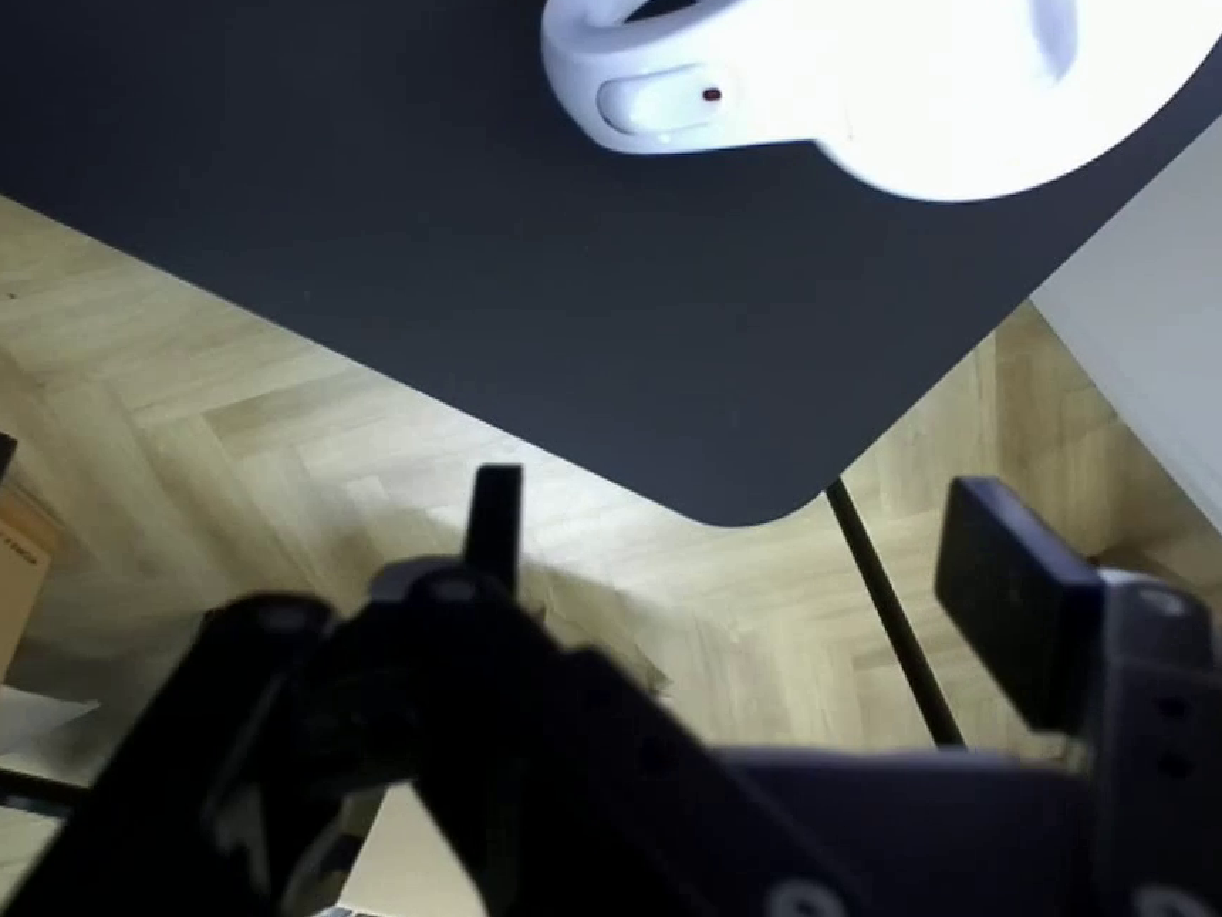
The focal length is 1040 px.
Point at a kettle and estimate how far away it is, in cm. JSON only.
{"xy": [956, 36], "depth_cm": 26.9}
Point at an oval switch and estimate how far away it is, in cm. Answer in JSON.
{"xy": [660, 101], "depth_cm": 27.6}
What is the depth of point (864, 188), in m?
0.489
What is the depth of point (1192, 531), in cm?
186.9
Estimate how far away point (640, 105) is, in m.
0.278
